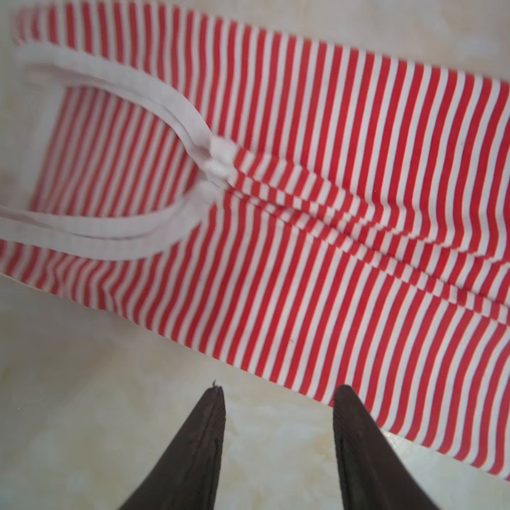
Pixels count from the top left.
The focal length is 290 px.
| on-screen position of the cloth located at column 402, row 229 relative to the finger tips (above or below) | Above. |
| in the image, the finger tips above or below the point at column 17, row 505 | Above. |
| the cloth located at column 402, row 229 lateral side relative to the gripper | Right. |
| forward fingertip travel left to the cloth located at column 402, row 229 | 3.7 in. |
